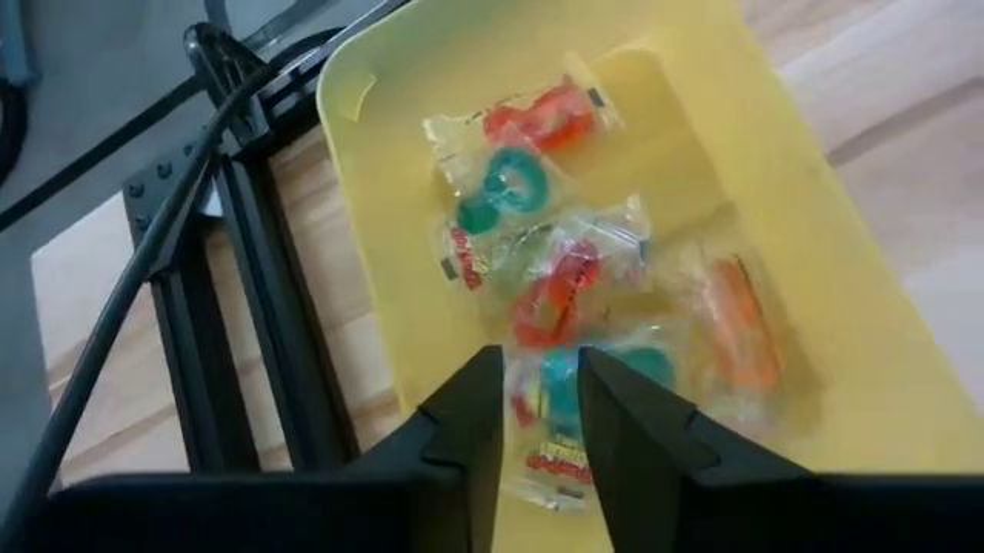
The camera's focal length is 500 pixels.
The way the yellow basket located at (800, 231) must go, vertically in the frame, to land at the teal wrapped sweet located at (561, 383) is down.
Since the teal wrapped sweet located at (561, 383) won't move, the yellow basket located at (800, 231) must go to the left in the image to meet it.
